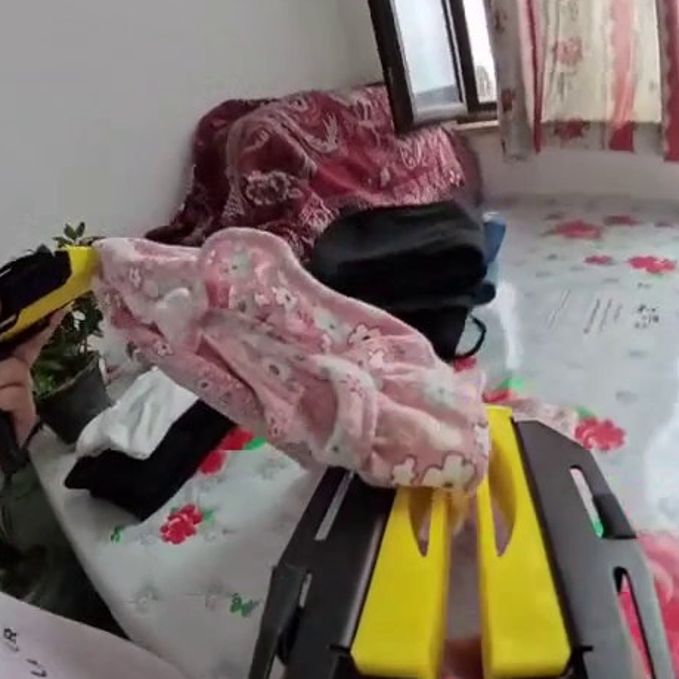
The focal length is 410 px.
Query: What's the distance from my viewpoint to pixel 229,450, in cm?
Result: 75.9 cm
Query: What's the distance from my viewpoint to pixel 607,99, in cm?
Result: 124.3 cm
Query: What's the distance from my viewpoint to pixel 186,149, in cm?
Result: 151.2 cm
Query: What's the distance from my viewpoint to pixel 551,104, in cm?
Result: 140.4 cm
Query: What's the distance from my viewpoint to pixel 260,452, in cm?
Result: 72.5 cm
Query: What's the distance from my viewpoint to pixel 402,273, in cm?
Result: 77.6 cm
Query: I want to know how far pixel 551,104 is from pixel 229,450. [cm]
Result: 168.2 cm
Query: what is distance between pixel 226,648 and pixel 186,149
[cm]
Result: 161.3 cm
